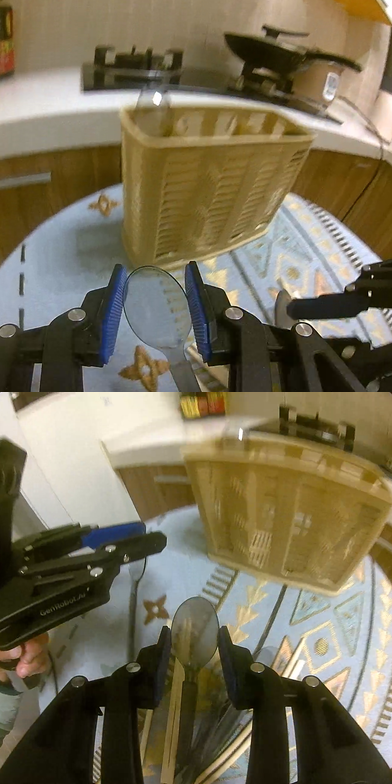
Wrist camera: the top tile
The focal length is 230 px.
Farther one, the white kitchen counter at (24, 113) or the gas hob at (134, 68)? The gas hob, by depth.
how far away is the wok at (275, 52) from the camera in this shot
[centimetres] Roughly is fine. The wok at (275, 52) sits about 54 cm away.
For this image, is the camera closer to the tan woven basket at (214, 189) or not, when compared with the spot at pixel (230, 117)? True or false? True
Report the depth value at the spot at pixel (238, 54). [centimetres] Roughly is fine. Roughly 63 cm from the viewpoint.
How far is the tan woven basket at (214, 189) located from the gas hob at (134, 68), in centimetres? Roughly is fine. The distance is about 43 cm.
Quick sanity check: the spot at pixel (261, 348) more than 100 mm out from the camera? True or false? False
